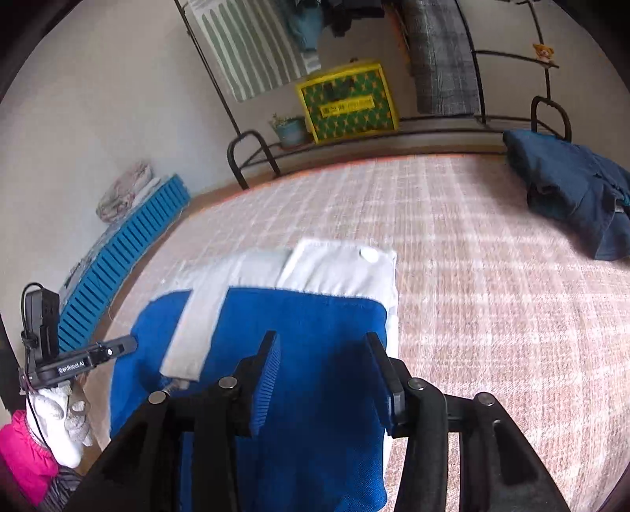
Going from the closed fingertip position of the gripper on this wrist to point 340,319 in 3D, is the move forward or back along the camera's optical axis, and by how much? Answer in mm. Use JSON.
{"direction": "forward", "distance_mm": 36}

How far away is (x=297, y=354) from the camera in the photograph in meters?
0.158

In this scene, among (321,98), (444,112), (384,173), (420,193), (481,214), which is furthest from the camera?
(321,98)

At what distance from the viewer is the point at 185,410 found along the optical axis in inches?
2.42

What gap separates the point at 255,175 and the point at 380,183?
5.000 feet

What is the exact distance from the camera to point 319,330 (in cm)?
16.5

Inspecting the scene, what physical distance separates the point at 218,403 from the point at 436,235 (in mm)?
264

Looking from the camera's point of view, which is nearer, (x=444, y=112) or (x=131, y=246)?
(x=444, y=112)

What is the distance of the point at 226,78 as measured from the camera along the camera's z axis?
0.777m

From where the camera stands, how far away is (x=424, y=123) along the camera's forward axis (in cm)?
79.2

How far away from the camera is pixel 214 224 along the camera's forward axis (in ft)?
1.694

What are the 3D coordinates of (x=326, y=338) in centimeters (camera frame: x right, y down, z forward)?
(0.6, 4.4, 16.0)

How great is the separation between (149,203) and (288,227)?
186.9cm

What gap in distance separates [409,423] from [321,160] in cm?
146.0

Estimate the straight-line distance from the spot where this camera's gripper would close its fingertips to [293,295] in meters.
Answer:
0.066

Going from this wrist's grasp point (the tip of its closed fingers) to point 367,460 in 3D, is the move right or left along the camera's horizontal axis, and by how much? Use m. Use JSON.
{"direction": "right", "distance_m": 0.026}

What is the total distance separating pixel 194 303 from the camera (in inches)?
8.92

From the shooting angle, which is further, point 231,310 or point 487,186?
point 487,186

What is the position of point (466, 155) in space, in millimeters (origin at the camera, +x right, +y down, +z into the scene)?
(277, -220, 351)

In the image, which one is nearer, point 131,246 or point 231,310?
point 231,310

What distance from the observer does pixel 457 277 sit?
0.207m

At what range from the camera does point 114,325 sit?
1.381 feet

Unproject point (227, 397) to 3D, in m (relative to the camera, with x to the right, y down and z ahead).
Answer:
(-0.028, 0.039, 0.066)

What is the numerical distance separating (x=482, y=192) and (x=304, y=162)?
4.243ft

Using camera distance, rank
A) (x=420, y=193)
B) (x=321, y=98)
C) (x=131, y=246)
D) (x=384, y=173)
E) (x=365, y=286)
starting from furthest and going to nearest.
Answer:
(x=131, y=246)
(x=321, y=98)
(x=384, y=173)
(x=420, y=193)
(x=365, y=286)

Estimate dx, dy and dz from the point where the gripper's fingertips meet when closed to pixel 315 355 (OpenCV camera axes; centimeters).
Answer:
(-0.3, 1.7, 2.5)

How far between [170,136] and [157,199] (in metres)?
0.538
